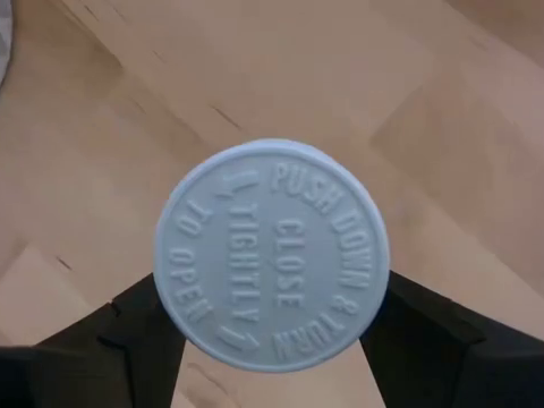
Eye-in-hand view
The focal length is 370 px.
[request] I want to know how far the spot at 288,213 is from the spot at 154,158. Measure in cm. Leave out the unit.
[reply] 11
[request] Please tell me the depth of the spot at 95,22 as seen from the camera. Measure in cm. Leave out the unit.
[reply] 17
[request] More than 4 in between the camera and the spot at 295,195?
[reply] no
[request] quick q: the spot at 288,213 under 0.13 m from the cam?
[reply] yes
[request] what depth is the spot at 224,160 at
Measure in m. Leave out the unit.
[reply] 0.07
